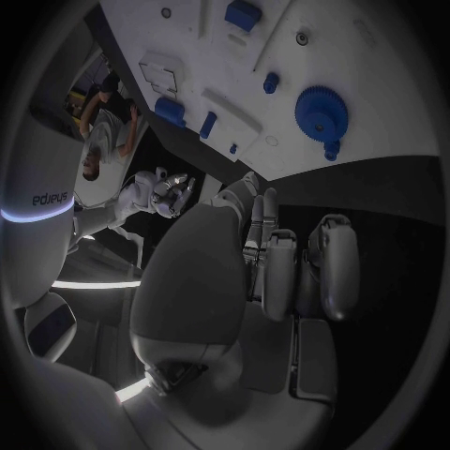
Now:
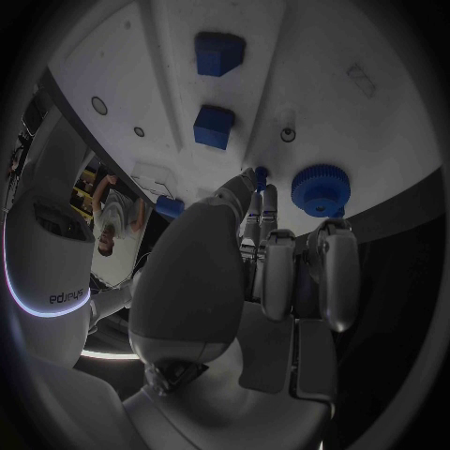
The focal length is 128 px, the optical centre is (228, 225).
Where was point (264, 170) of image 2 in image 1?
[275, 77]
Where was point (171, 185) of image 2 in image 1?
[178, 78]
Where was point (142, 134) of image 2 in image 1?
[169, 15]
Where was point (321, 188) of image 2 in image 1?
[323, 106]
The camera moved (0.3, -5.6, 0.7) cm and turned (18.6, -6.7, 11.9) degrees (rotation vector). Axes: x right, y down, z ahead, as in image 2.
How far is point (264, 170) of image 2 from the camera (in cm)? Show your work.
Match in image 1: (275, 77)
Lens distortion: too large to triangulate
Depth ≈ 11.9 cm
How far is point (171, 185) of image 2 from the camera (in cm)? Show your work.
Match in image 1: (178, 78)
Lens distortion: too large to triangulate
Depth ≈ 17.7 cm
